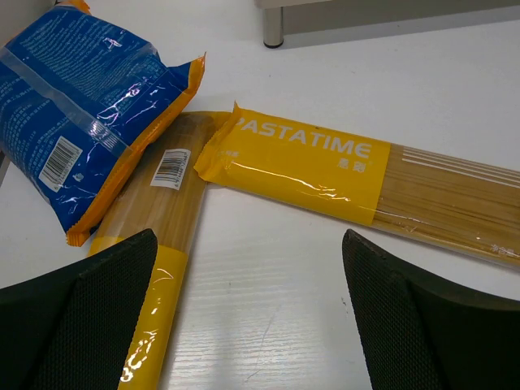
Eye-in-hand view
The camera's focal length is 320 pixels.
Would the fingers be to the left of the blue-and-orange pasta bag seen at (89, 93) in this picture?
No.

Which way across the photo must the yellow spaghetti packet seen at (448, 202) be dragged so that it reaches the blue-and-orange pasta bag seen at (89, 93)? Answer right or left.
Left.

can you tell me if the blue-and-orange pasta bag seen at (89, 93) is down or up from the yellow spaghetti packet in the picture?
Up.

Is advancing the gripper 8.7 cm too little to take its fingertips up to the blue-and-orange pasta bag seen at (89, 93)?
Yes.

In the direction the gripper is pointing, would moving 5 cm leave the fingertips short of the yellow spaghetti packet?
Yes.

